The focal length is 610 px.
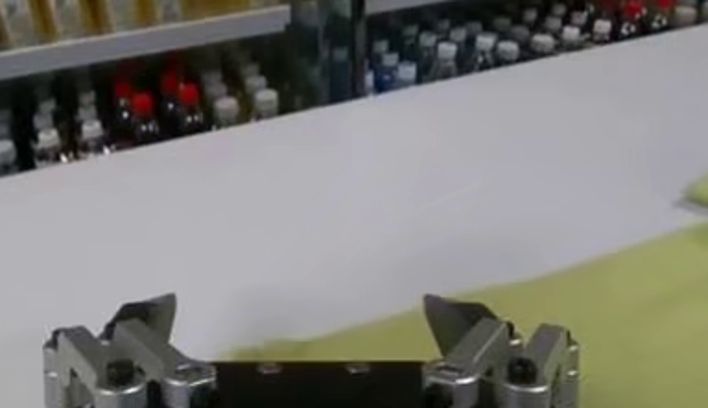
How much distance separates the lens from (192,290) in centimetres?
30.0

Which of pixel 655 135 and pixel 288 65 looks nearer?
pixel 655 135

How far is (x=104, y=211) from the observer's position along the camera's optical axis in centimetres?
35.1

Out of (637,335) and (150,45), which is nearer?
(637,335)

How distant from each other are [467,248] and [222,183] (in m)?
0.15

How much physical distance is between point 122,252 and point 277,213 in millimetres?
90

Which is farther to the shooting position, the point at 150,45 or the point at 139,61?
the point at 139,61

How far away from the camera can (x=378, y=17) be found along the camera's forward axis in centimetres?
122.4

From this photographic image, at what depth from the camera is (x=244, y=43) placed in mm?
1107

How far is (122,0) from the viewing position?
2.715ft

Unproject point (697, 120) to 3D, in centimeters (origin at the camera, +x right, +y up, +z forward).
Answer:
(23.6, 5.9, 45.7)

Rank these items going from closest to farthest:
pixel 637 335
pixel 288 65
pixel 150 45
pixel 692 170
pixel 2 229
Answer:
pixel 637 335, pixel 2 229, pixel 692 170, pixel 150 45, pixel 288 65

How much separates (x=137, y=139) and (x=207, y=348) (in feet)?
2.38

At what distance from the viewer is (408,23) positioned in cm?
123.6

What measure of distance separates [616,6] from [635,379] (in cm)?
124.8

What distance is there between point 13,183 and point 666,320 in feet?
1.23

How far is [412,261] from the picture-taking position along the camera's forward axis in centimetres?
32.4

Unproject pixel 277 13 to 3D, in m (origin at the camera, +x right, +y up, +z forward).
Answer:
(-0.119, 0.294, 0.918)

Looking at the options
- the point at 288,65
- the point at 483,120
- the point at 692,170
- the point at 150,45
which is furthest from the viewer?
the point at 288,65

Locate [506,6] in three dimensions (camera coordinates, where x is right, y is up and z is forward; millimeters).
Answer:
(325, 430, 1353)

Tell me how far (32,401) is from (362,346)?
0.14m

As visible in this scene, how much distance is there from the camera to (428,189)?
378 mm

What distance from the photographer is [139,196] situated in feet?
1.20
